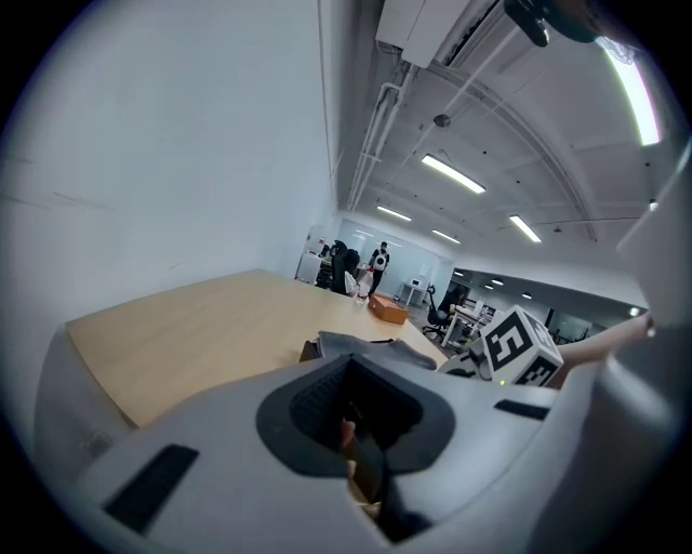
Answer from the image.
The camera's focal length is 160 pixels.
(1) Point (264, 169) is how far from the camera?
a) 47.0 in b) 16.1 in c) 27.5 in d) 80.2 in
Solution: c
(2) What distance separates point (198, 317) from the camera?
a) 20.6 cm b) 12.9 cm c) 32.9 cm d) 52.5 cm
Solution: c
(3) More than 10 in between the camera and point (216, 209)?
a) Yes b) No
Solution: a
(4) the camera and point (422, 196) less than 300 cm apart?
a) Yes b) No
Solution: b
